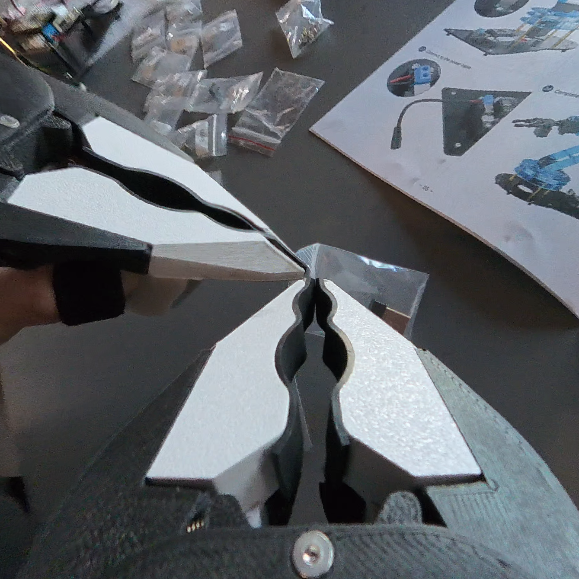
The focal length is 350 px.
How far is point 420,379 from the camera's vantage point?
8.2 cm

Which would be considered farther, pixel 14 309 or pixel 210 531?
pixel 14 309

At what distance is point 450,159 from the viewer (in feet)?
0.653

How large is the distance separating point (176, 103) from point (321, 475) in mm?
323

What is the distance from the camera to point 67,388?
23.7cm

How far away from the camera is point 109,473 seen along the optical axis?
6.6 cm

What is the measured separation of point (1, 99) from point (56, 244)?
62mm

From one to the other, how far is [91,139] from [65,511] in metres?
0.130

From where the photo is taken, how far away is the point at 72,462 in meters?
0.211

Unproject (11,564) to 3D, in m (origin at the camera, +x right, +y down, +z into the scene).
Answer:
(-0.146, 0.148, 0.189)

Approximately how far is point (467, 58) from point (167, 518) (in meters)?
0.291

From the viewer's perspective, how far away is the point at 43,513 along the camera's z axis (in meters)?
0.203

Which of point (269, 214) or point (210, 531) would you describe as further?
point (269, 214)

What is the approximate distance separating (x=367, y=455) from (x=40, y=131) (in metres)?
0.155

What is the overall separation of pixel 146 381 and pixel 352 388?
0.566 ft

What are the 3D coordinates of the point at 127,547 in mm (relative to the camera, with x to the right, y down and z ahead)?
(-25, 41, 54)

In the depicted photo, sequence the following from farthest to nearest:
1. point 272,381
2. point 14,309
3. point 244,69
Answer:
point 244,69 > point 14,309 > point 272,381

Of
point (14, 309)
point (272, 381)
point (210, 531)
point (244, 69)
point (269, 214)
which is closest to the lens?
point (210, 531)

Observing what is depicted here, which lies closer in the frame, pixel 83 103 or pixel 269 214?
pixel 83 103

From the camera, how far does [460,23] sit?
0.246 meters

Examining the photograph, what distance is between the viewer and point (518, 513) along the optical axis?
5.3cm

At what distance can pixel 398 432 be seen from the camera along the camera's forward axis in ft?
0.226

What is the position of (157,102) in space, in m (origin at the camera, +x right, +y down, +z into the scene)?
(-0.115, -0.166, 0.340)
